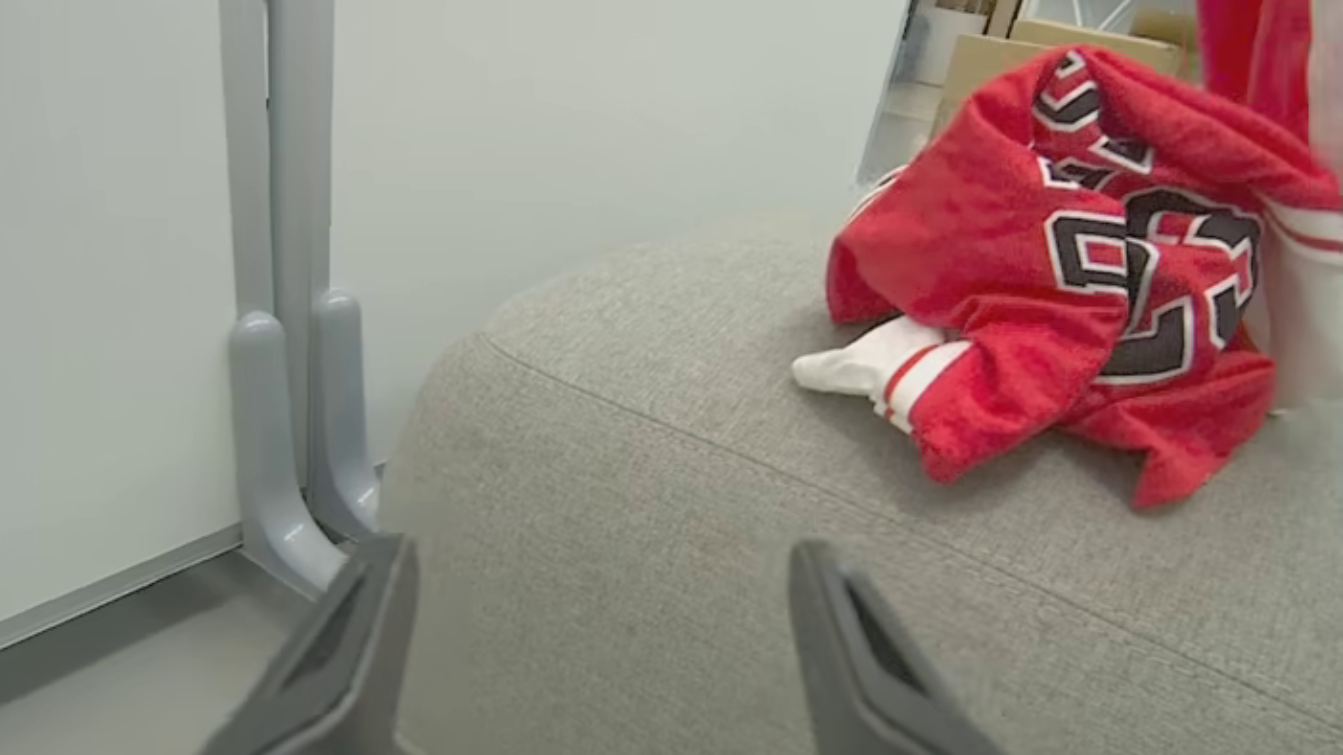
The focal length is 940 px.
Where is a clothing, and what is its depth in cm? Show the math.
Pixel: (1104, 238)
Opposite edges: (910, 163), (1263, 415)
Apparent span = √((1263 − 910)² + (415 − 163)²) = 434 px
Physical span ≈ 14.7 cm
Depth = focal length × physical span ÷ apparent span = 940 × 14.7 ÷ 434 = 31.8 cm
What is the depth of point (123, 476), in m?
0.594
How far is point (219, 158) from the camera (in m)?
0.560
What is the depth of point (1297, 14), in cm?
31.2
